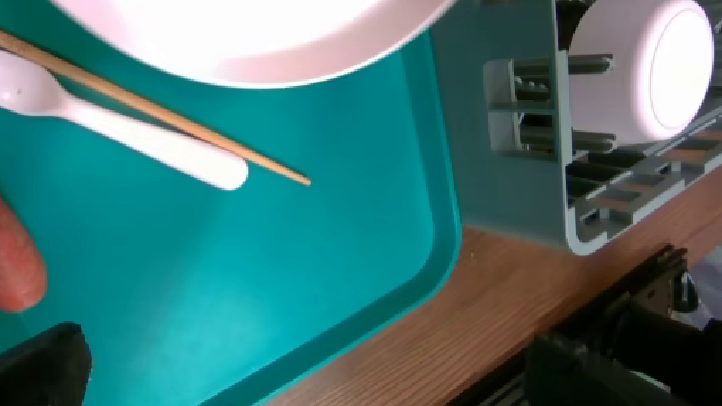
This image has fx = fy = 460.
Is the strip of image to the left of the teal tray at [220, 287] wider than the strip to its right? no
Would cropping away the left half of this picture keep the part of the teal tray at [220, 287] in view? no
